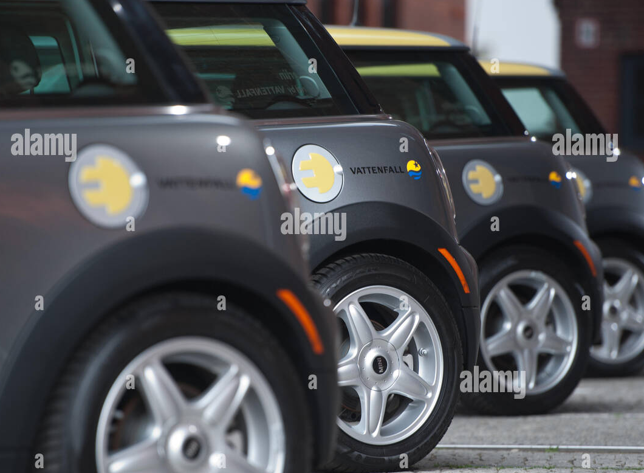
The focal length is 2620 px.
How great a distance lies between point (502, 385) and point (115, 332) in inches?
292

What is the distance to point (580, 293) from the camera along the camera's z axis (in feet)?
45.1

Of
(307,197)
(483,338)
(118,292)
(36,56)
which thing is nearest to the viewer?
(118,292)

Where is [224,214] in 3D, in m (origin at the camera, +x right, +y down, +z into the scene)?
(-0.25, -0.05, 6.64)

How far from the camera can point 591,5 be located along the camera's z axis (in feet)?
137

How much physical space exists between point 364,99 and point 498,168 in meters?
2.94

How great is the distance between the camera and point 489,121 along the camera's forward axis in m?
14.0

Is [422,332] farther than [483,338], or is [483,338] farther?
[483,338]

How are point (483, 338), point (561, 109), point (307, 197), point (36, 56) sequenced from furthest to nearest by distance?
point (561, 109) > point (483, 338) > point (307, 197) > point (36, 56)

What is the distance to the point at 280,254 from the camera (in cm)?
677

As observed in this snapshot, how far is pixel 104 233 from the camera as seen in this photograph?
6393mm

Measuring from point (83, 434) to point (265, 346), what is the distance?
0.62 meters

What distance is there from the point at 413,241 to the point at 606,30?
32.0 m

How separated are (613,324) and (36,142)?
11455 mm

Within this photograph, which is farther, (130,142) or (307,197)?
(307,197)

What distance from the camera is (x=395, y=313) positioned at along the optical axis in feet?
33.4

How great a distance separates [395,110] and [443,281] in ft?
12.6

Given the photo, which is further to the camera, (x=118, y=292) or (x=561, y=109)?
(x=561, y=109)

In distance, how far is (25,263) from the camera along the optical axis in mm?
6302

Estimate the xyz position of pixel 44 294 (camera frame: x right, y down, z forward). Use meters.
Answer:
(-0.67, 0.14, 6.33)

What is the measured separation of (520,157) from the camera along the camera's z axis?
13639mm

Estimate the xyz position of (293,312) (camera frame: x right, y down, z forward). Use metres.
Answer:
(-0.07, 0.20, 6.76)

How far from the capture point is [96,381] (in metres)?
6.30
